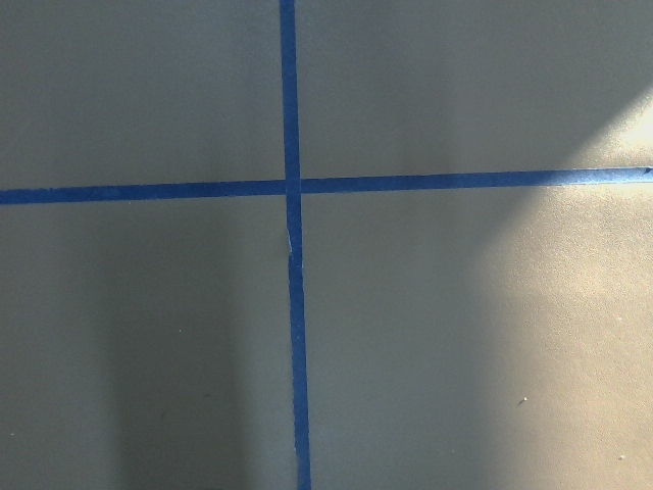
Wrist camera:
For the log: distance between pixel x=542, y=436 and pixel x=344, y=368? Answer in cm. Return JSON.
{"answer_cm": 17.3}
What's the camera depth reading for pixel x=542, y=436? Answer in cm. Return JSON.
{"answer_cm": 38.8}
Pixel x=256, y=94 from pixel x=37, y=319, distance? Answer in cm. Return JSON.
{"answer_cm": 23.7}
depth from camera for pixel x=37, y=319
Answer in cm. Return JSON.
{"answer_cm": 35.8}
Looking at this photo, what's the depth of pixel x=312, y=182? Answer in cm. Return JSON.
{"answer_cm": 36.2}
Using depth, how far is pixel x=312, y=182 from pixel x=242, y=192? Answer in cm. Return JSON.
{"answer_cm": 5.4}
